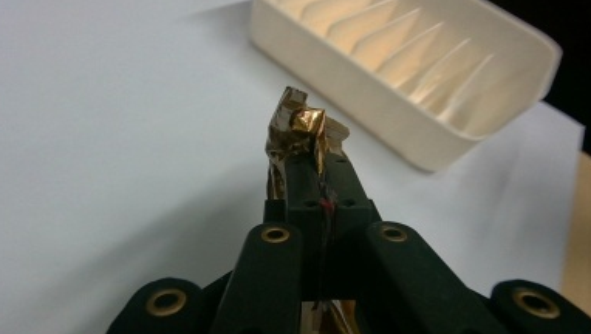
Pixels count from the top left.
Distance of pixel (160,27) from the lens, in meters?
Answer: Maybe 0.28 meters.
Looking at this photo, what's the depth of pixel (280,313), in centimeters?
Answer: It's about 5 centimeters away.
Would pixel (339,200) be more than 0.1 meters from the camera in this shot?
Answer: No.
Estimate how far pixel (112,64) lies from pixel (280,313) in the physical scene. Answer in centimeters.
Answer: About 25 centimeters.
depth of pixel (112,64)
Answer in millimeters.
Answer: I'd say 237 millimeters.
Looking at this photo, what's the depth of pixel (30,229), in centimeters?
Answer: It's roughly 15 centimeters from the lens.
